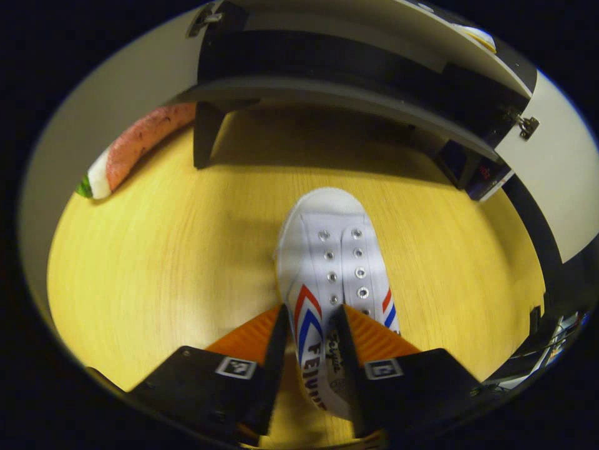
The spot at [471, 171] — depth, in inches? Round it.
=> 10
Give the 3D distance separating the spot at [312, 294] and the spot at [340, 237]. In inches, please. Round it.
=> 2
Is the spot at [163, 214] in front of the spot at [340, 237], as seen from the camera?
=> No.
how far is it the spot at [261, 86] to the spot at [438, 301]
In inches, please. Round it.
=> 12
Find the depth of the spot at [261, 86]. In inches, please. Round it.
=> 5
